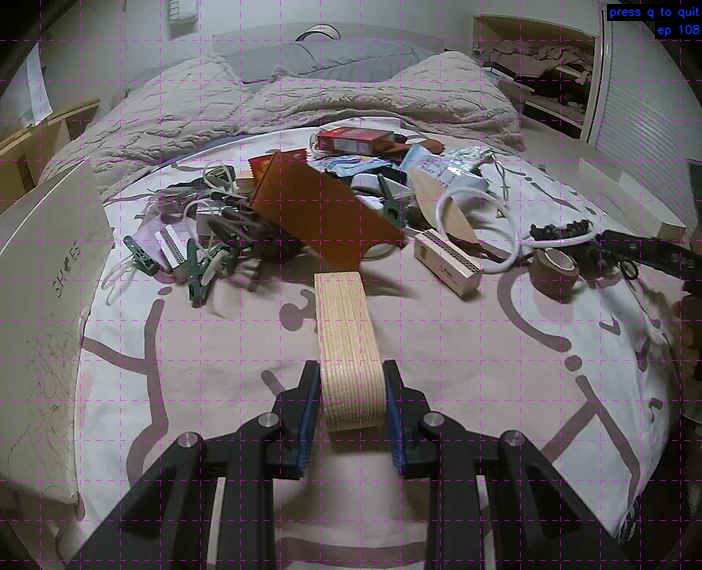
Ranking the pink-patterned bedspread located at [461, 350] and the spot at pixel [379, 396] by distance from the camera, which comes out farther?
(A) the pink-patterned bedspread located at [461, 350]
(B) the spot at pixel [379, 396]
(A)

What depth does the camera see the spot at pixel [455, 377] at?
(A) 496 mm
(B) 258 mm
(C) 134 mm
(C)

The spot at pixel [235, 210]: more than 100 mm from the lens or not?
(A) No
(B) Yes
(B)

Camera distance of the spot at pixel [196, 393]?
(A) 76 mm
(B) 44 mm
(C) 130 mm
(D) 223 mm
(C)

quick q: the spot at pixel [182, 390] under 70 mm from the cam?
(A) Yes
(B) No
(B)

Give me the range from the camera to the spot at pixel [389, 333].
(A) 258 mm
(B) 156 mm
(B)

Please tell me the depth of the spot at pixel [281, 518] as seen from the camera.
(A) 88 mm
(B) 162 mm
(A)

